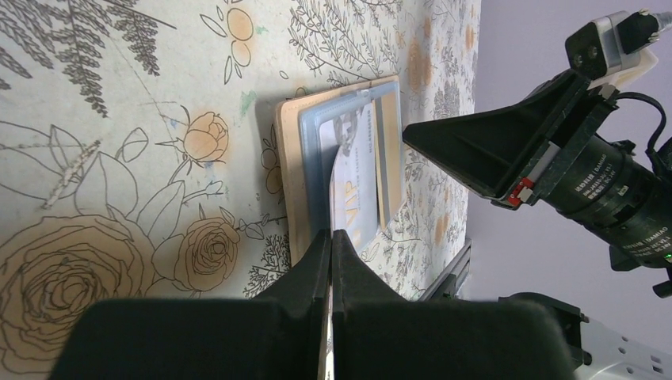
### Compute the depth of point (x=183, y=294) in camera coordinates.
11.0 cm

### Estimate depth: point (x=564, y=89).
22.3 cm

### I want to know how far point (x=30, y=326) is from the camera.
7.6 cm

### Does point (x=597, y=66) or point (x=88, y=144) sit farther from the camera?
Point (x=597, y=66)

